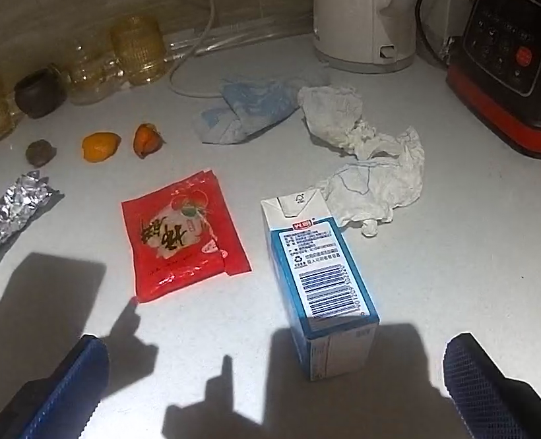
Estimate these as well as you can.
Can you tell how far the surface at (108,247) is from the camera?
0.344 m.
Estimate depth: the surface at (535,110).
0.334 m.
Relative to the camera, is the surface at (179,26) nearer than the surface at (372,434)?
Nope.
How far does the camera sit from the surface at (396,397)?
0.231 m.
